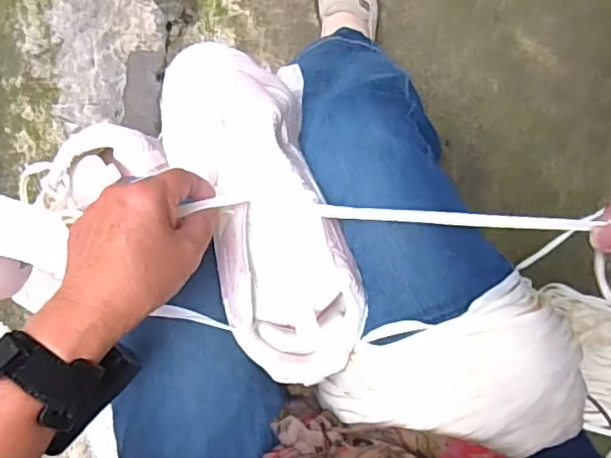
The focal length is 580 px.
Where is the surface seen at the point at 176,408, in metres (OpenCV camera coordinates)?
(-0.091, 0.126, 0.409)

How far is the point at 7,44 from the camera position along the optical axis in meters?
0.87

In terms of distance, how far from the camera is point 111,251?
1.050ft

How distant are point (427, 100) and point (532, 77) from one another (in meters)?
0.16

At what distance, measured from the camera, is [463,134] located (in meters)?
0.89

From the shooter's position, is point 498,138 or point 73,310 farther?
point 498,138

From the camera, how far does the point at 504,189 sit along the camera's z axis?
881mm

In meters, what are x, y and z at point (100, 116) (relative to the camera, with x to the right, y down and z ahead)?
(-0.307, -0.169, 0.874)

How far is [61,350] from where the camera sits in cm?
28.9

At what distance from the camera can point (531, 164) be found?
882 millimetres

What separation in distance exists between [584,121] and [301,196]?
0.66 metres

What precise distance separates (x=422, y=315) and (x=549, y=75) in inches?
24.80

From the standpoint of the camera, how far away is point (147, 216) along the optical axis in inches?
12.91

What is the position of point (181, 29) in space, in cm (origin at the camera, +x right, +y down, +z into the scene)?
(-18.6, -29.9, 87.2)

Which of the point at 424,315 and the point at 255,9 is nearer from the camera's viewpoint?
the point at 424,315

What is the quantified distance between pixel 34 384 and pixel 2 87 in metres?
0.73

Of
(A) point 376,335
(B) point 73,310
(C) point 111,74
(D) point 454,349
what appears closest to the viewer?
(B) point 73,310

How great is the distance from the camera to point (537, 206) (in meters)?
0.88

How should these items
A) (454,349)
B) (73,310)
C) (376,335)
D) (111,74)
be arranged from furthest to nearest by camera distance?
(111,74), (376,335), (454,349), (73,310)

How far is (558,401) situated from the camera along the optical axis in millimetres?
402

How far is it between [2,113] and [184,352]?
0.65 meters

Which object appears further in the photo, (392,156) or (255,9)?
(255,9)

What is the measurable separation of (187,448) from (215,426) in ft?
0.08
